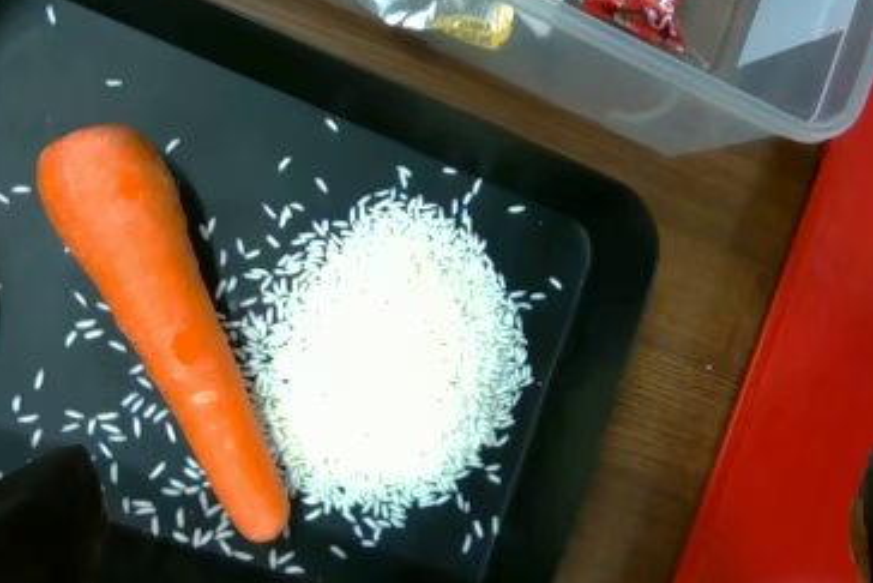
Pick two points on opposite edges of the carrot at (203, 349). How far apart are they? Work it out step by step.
True size: about 13.2 cm
Edges: (72, 134), (280, 476)
Apparent size = sqrt((280 - 72)^2 + (476 - 134)^2) = 400 px
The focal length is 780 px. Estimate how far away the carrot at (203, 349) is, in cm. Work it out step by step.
Depth = focal length * true size / apparent size = 780 * 13.2 / 400 = 25.7 cm
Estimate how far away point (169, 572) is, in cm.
26.1
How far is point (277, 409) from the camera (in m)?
0.284
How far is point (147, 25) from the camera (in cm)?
28.4
